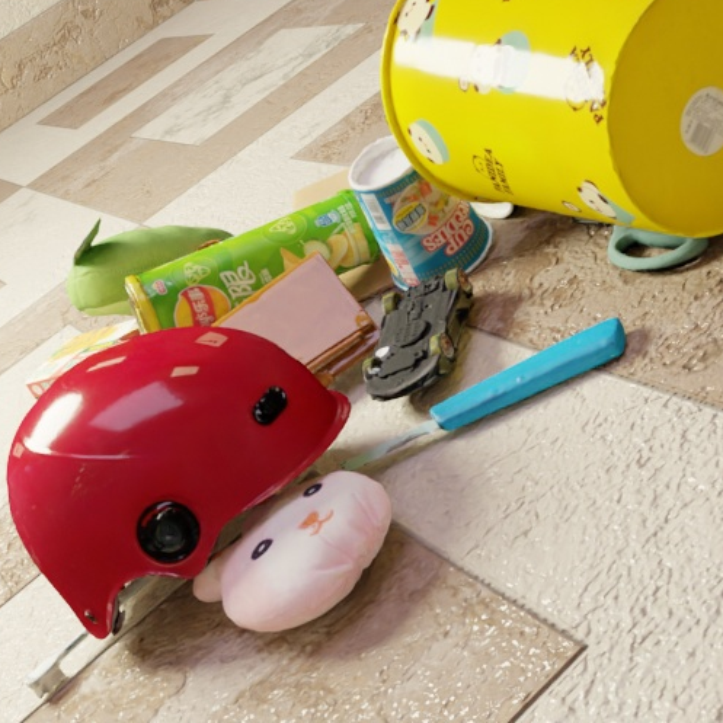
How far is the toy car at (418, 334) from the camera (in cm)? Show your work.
Endpoints: (463, 271), (371, 398)
True span ≈ 11.8 cm
Span in the image = √((463 - 371)² + (398 - 271)²) = 157 px
Focal length ≈ 1330 px
Distance = focal length × true span / span in the image = 1330 × 11.8 / 157 = 100.0 cm
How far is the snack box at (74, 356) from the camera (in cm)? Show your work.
Endpoints: (26, 388), (132, 320)
True span ≈ 12.8 cm
Span in the image = √((132 - 26)² + (388 - 320)²) = 126 px
Distance = focal length × true span / span in the image = 1330 × 12.8 / 126 = 135.1 cm
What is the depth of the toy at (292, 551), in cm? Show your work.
Endpoints: (230, 621), (382, 484)
True span ≈ 12.9 cm
Span in the image = √((382 - 230)² + (621 - 484)²) = 205 px
Distance = focal length × true span / span in the image = 1330 × 12.9 / 205 = 83.7 cm
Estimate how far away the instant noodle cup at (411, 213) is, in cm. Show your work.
Endpoints: (387, 136), (449, 271)
True span ≈ 12.4 cm
Span in the image = √((449 - 387)² + (271 - 136)²) = 149 px
Distance = focal length × true span / span in the image = 1330 × 12.4 / 149 = 110.7 cm
